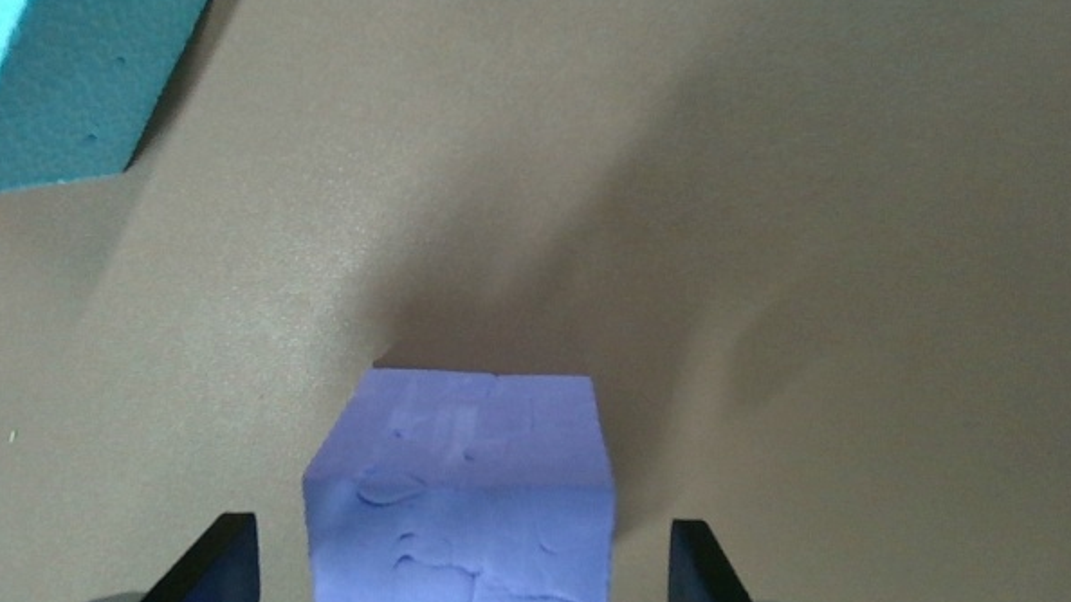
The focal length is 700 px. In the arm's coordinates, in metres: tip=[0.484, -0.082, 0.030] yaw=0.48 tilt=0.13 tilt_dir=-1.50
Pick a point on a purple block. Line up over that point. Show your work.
Purple block: pixel (462, 563)
Where the gripper would land: (464, 554)
Gap right in the picture ≈ 0.002 m
Gap up in the picture ≈ 0.011 m
Picture right, in the arm's axes = (cos(yaw), sin(yaw)) = (cos(0.48), sin(0.48)) = (0.887, 0.462)
Picture up, in the arm's axes = (-sin(yaw), cos(yaw)) = (-0.462, 0.887)
Move = gap right × picture right + gap up × picture up = 0.002 × (0.887, 0.462) + 0.011 × (-0.462, 0.887) = (-0.003, 0.011) m
New position = tip + move = (0.484, -0.082) + (-0.003, 0.011) = (0.481, -0.071) m
Length of the move = √((-0.003)² + 0.011²) = 0.011 m
Lined up before the move (within 0.02 m)? 0.011 < 0.02, so yes
